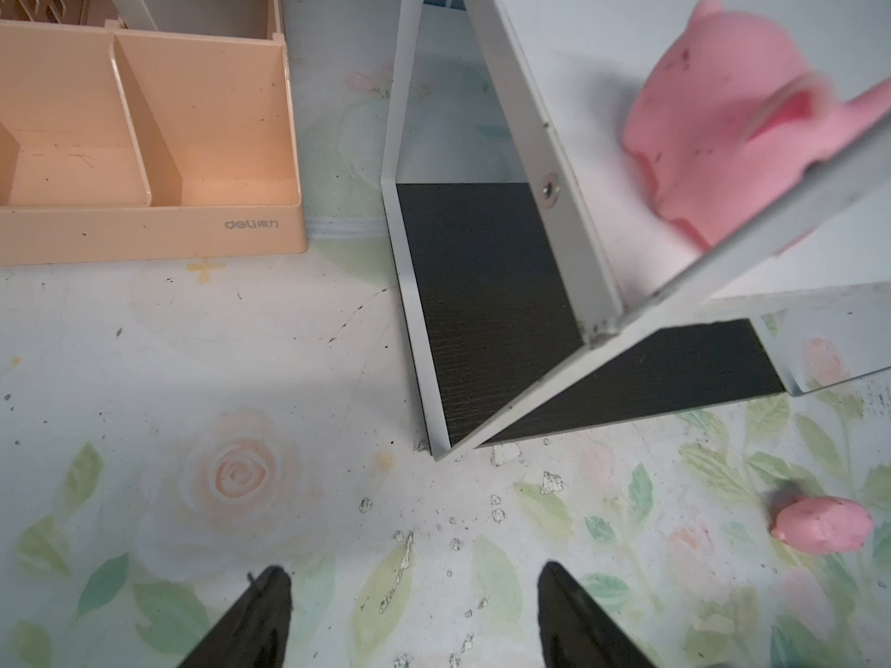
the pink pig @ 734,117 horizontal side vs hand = right
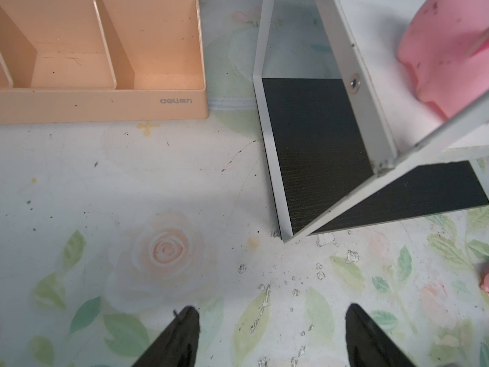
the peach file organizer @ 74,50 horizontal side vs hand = left
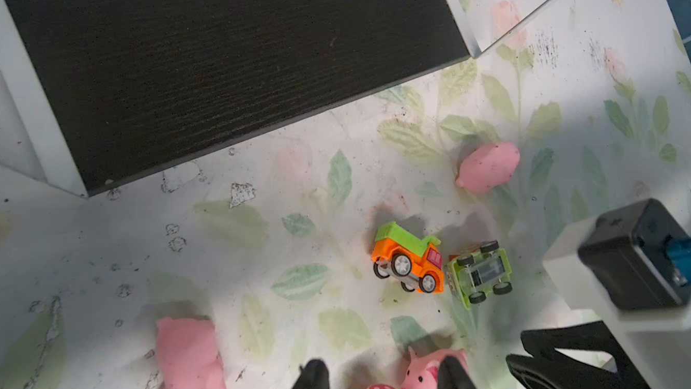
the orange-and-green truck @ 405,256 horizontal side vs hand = right
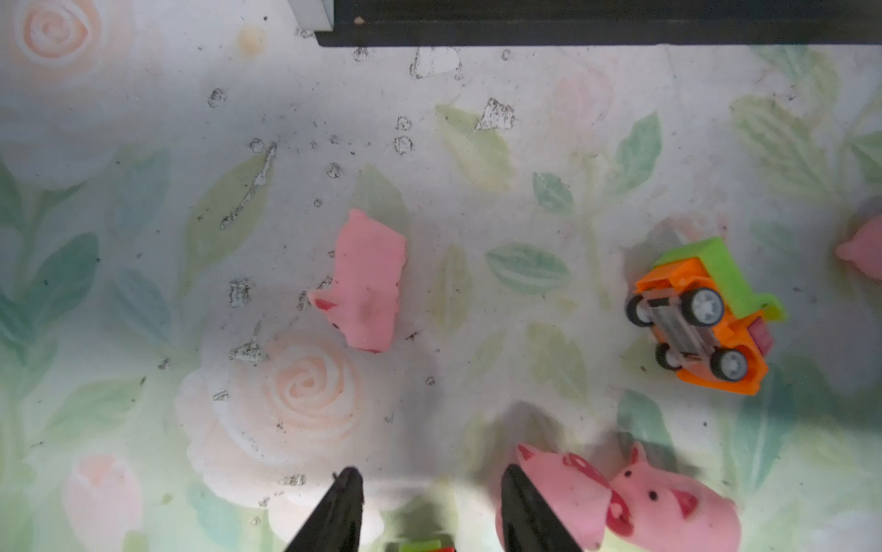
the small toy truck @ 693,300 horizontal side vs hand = right
